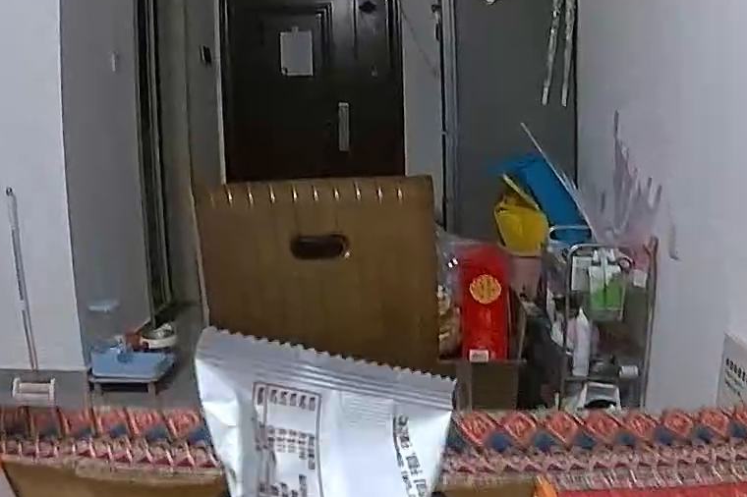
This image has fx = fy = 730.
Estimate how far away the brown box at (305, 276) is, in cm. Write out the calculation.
Actual size ≈ 37.6 cm
Edges: (203, 279), (436, 273)
Size in the image = √((436 - 203)² + (279 - 273)²) = 233 px
Depth = focal length · actual size / size in the image = 730 · 37.6 / 233 = 117.8 cm
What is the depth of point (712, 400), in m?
1.493
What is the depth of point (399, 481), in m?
0.134
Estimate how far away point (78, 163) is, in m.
2.761
